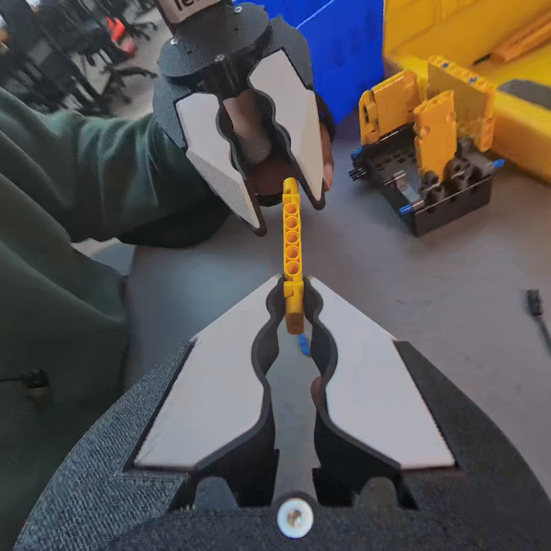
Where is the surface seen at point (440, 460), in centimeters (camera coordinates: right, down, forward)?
(3.3, 3.7, 5.8)

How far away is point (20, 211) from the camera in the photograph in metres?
0.283

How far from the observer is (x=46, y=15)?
3.202m

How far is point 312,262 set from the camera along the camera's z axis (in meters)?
0.269

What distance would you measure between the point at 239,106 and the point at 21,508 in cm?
27.7

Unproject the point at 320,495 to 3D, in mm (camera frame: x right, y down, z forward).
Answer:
(25, 120, 161)

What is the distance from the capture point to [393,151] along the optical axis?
27.3 centimetres

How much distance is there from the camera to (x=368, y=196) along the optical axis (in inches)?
11.37

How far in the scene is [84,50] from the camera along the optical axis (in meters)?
3.392

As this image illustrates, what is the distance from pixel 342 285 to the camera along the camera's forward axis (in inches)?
9.50

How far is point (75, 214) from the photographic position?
14.90 inches

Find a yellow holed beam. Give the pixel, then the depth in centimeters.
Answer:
[293,258], 14.0 centimeters

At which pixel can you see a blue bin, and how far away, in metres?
(330, 8), 0.302 metres

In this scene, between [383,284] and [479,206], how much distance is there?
9.0 cm

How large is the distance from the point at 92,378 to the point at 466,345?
267 millimetres
